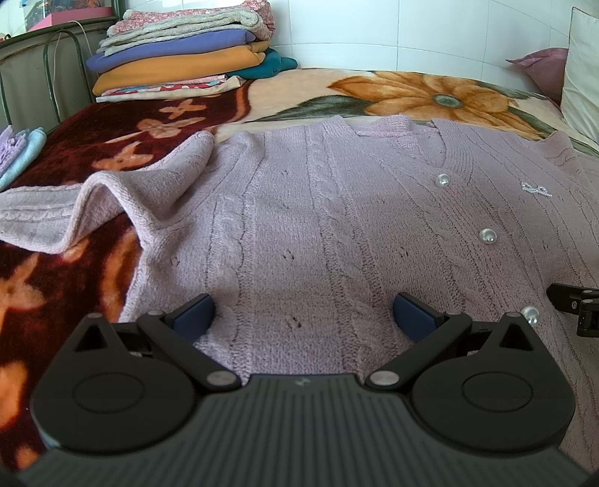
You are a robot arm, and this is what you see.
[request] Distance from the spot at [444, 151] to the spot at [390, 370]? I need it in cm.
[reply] 27.6cm
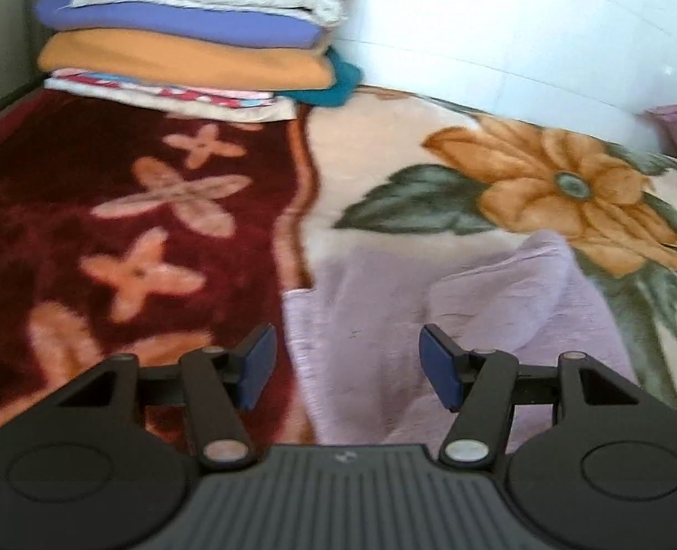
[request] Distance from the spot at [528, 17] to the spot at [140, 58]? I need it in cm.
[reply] 75.0cm
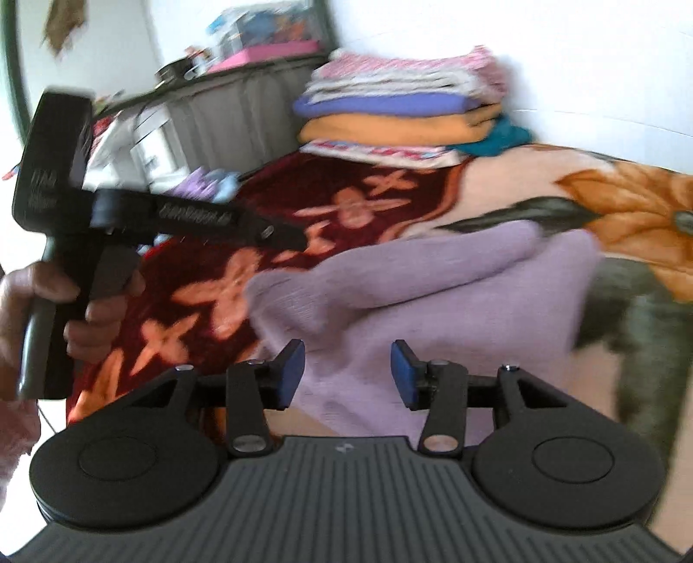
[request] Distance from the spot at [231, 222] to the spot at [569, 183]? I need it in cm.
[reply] 55.6cm
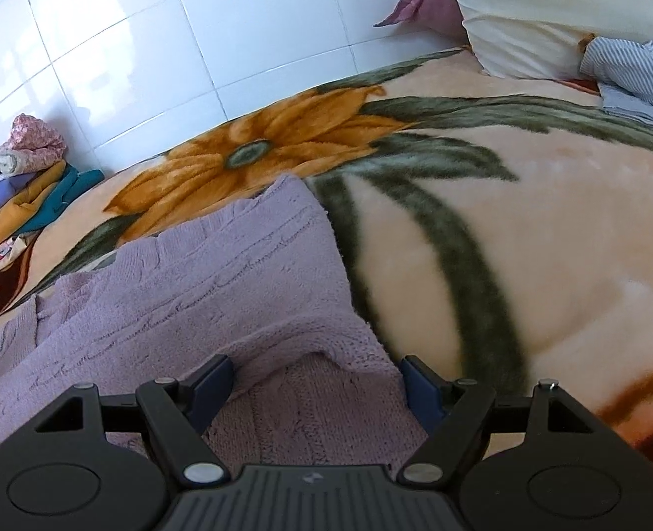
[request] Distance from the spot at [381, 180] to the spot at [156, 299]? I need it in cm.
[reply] 18.8cm
